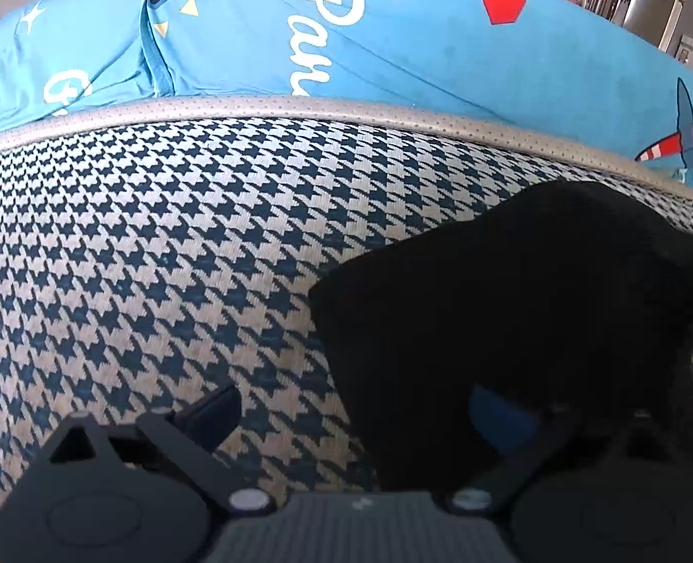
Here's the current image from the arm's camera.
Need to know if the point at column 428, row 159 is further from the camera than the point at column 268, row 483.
yes
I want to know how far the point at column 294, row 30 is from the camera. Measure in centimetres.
approx. 30.1 centimetres
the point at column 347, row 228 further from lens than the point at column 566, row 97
no
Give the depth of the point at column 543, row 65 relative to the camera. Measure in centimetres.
approx. 30.8 centimetres
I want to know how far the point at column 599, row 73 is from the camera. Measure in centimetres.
approx. 30.3 centimetres
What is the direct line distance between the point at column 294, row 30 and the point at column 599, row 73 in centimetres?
approx. 33.0 centimetres
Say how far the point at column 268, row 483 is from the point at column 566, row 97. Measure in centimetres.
approx. 43.6 centimetres
